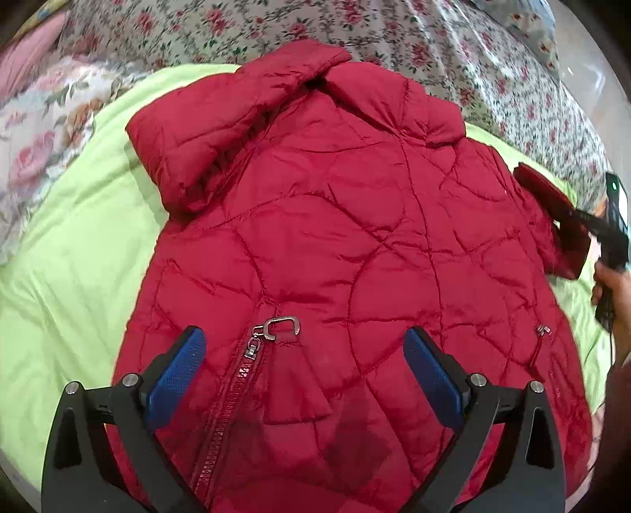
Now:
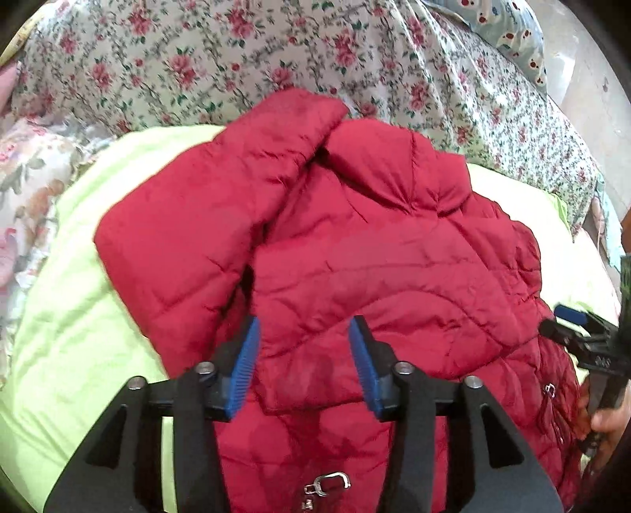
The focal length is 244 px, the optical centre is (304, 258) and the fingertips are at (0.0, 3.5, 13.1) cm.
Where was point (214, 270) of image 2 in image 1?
[220, 126]
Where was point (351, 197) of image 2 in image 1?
[344, 114]
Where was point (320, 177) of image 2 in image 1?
[318, 97]
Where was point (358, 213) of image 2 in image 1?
[349, 125]
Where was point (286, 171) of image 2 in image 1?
[287, 81]
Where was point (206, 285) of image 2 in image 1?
[212, 132]
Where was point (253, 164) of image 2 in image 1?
[263, 79]
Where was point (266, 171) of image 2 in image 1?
[272, 82]
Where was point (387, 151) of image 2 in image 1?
[379, 85]
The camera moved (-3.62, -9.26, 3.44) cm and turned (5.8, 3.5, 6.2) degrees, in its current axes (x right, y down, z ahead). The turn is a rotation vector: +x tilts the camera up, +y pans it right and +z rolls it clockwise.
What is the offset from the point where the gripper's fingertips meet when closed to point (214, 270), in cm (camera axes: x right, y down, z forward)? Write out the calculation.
Match in image 1: (220, 126)
Lens distortion: too large to triangulate
Depth ≈ 14.6 cm
Right of the camera ≈ -5.7 cm
Down from the camera ≈ 0.8 cm
Offset = (right, down, depth) − fingertips = (-5.7, 0.8, 14.6) − (0.0, 3.5, 13.1) = (-5.7, -2.7, 1.5) cm
Between the fingers? no
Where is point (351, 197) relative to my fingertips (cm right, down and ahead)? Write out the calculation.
Match in image 1: (344, 114)
Lens distortion: too large to triangulate
Depth ≈ 25.7 cm
Right of the camera ≈ 5.1 cm
Down from the camera ≈ -6.6 cm
Offset = (right, down, depth) − fingertips = (5.1, -6.6, 25.7) − (0.0, 3.5, 13.1) = (5.1, -10.1, 12.6) cm
Between the fingers? no
